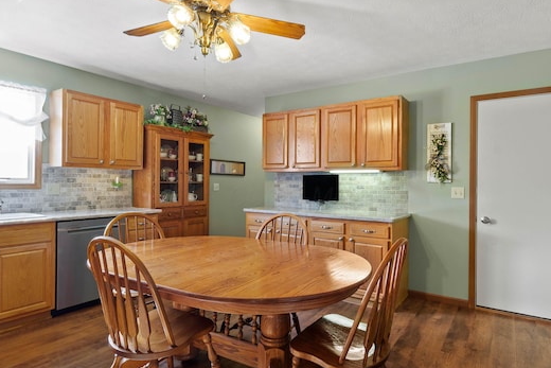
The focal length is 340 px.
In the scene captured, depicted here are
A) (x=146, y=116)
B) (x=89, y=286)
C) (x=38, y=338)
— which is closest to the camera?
(x=38, y=338)

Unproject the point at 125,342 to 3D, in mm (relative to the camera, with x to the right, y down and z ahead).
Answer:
(-649, 689, 1513)

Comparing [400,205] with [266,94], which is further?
[266,94]

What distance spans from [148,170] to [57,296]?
161 centimetres

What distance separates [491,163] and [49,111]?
169 inches

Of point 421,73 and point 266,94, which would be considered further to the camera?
point 266,94

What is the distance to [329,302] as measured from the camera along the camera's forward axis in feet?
4.60

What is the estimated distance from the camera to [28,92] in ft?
11.4

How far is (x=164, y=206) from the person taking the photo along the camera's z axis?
4.23 metres

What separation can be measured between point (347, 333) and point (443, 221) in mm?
2200

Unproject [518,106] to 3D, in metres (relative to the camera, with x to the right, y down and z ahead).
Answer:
(2.20, -0.70, 2.99)

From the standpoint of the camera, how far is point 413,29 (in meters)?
2.68

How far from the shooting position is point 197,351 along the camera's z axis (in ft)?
7.83

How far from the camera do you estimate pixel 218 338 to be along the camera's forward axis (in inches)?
78.2

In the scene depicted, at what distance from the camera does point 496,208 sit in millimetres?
3074

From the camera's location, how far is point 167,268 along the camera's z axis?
176cm

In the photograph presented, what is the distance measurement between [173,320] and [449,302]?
2773mm

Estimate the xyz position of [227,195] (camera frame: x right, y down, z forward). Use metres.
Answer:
(-0.78, 0.20, 5.67)

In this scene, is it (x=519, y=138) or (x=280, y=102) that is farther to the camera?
(x=280, y=102)

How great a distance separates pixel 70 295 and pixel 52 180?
1.20 meters

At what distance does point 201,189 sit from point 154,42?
210cm

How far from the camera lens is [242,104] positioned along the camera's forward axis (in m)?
5.40

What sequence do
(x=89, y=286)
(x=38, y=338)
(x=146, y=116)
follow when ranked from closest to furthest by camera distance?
1. (x=38, y=338)
2. (x=89, y=286)
3. (x=146, y=116)
